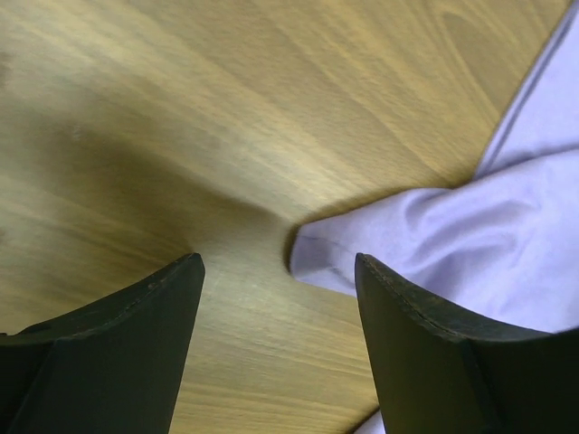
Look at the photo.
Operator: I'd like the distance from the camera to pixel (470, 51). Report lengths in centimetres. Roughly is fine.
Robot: 19 centimetres
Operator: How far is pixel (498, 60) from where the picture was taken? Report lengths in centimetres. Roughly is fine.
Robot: 21 centimetres
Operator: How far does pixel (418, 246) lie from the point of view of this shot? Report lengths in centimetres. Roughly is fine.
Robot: 20 centimetres
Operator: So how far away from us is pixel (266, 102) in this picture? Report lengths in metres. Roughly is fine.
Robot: 0.15 metres
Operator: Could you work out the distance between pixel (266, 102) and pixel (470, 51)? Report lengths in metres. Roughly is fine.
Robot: 0.13 metres
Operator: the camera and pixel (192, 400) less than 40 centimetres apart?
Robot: Yes
